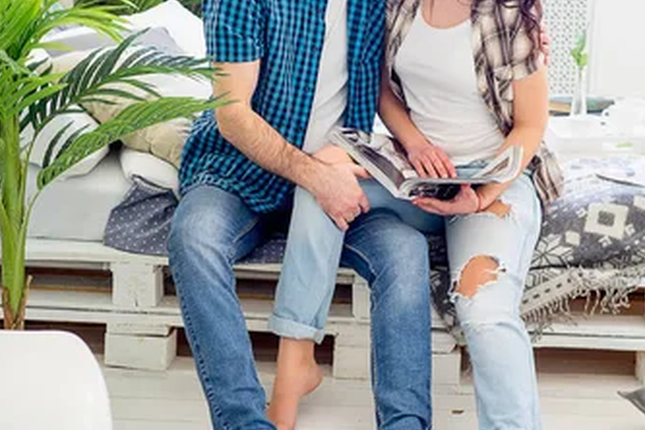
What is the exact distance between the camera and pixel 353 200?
8.17ft

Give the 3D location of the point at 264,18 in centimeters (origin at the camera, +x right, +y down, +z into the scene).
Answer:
(-11, -36, 253)

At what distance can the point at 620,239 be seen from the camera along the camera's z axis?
2.68 m

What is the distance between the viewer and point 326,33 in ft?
8.53

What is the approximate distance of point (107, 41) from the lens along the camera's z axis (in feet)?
10.2

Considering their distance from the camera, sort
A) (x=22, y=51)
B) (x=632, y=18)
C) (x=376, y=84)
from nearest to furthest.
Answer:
(x=22, y=51)
(x=376, y=84)
(x=632, y=18)

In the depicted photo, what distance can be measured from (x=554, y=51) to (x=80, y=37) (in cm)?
184

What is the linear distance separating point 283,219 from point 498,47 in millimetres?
563

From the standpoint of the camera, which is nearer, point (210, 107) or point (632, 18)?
point (210, 107)

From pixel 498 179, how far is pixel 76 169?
88 centimetres

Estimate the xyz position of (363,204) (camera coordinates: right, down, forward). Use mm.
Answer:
(74, -19, 2524)

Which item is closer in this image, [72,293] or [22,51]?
[22,51]

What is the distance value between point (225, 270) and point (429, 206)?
0.38m

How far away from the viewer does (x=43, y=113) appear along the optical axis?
2318 mm

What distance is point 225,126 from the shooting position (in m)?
2.52

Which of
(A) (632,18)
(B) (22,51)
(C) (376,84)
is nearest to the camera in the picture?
(B) (22,51)

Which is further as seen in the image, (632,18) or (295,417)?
(632,18)

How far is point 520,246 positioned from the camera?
247 centimetres

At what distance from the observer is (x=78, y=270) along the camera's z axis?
2.91 m

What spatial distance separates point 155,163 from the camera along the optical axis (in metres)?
2.80

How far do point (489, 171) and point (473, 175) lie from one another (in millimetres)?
30

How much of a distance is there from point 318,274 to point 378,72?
0.44 m

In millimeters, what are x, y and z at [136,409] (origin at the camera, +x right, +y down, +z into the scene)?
(-344, 361, 2588)
